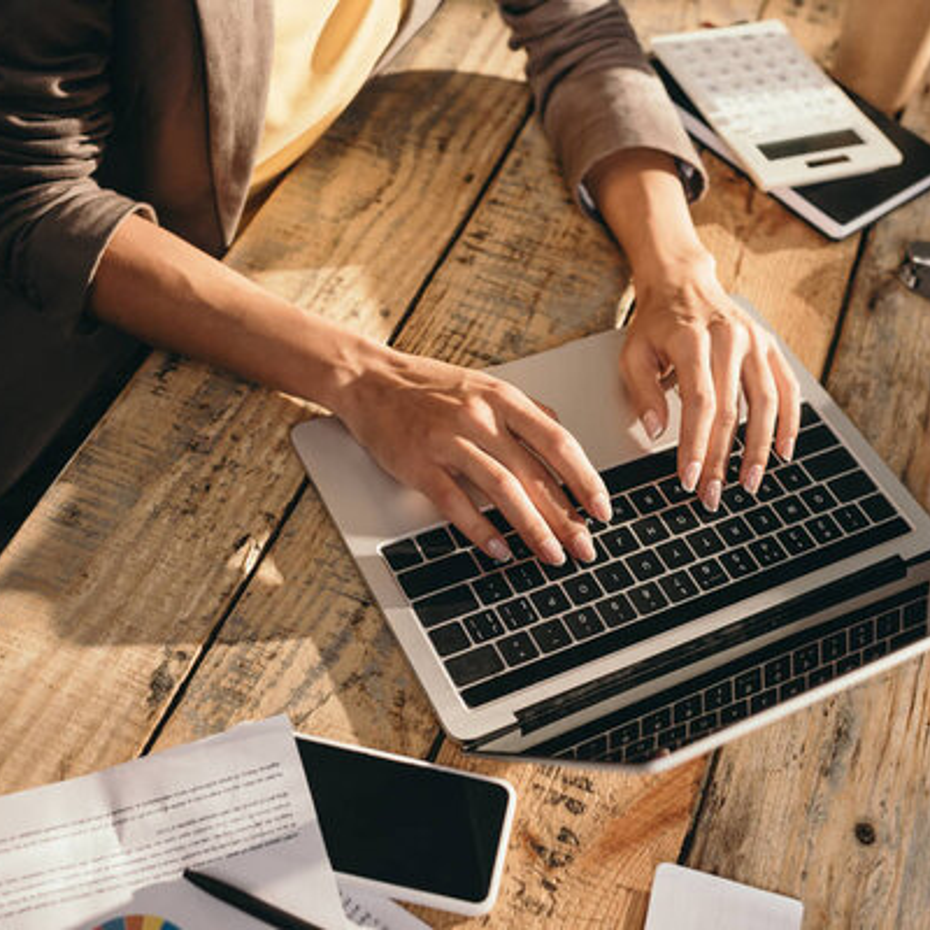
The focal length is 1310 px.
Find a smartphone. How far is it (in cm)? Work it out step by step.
Pixel: (410, 824)
Endpoints: (303, 768), (501, 873)
Size in pixels = √((501 − 303)² + (873 − 768)²) = 224 px
Actual size ≈ 11.0 cm
Distance from the camera = focal length × actual size ÷ size in pixels = 1310 × 11.0 ÷ 224 = 64.3 cm
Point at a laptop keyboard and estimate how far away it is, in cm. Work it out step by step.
Pixel: (638, 563)
Endpoints: (428, 628), (875, 489)
Size in pixels = √((875 − 428)² + (628 − 489)²) = 468 px
Actual size ≈ 25.4 cm
Distance from the camera = focal length × actual size ÷ size in pixels = 1310 × 25.4 ÷ 468 = 71.1 cm
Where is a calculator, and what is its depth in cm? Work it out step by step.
Pixel: (773, 105)
Endpoints: (659, 36), (873, 170)
Size in pixels = √((873 − 659)² + (170 − 36)²) = 252 px
Actual size ≈ 17.8 cm
Distance from the camera = focal length × actual size ÷ size in pixels = 1310 × 17.8 ÷ 252 = 92.5 cm
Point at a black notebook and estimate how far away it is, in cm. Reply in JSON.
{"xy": [845, 191], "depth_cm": 90.2}
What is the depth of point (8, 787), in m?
0.64
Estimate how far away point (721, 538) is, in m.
0.73
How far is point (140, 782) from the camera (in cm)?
64.2
